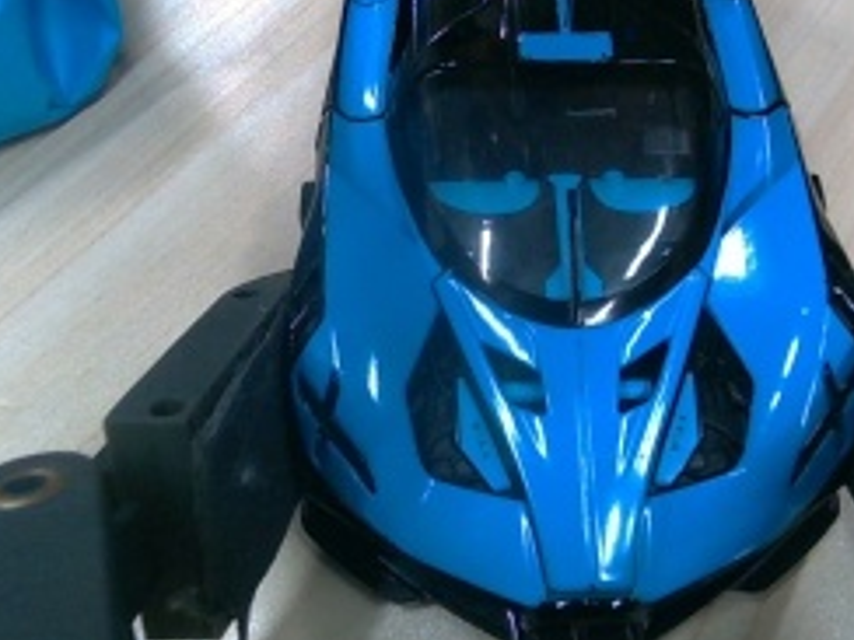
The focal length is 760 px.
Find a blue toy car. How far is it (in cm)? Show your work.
Pixel: (579, 316)
Edges: (302, 251), (841, 251)
Span in pixels = 841 − 302 = 539 px
Real span ≈ 6.0 cm
Depth = focal length × real span ÷ span in pixels = 760 × 6.0 ÷ 539 = 8.5 cm
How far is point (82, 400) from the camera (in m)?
0.106
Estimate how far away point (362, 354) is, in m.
0.077
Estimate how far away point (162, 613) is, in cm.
6.6
